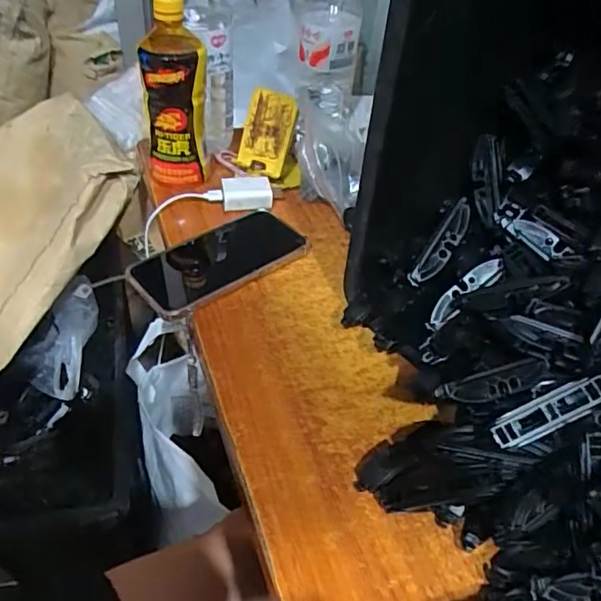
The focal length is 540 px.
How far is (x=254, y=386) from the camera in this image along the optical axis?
420 mm

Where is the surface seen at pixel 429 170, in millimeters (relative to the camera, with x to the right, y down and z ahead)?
(104, -106, 445)

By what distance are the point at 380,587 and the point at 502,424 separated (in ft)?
0.393

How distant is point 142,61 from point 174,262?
0.828 ft

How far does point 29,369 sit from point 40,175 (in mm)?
296

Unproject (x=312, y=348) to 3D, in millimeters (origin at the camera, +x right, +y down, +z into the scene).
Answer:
(10, 40, 456)

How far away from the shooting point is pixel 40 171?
30.24 inches

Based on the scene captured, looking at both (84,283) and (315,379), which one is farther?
(84,283)

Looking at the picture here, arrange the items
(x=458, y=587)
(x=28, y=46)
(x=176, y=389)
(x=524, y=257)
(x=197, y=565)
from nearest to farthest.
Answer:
(x=458, y=587) → (x=524, y=257) → (x=197, y=565) → (x=176, y=389) → (x=28, y=46)

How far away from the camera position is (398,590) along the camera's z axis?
12.63 inches

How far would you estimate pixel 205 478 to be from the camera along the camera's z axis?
0.699 m

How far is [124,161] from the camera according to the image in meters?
0.719

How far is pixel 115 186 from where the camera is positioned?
721mm

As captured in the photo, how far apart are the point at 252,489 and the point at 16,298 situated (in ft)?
1.591

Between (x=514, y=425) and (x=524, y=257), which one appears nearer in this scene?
(x=514, y=425)

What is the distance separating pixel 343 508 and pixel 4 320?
0.536 metres

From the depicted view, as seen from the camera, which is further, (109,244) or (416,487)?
(109,244)

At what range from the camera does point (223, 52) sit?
59.5cm

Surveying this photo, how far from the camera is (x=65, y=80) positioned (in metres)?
1.322

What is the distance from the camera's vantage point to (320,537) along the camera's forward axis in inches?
13.38

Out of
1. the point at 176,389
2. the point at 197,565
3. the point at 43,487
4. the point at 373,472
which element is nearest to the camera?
the point at 373,472

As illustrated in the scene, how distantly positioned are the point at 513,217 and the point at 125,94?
0.837 m

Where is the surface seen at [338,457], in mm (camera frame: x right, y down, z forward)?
(26, 110, 383)
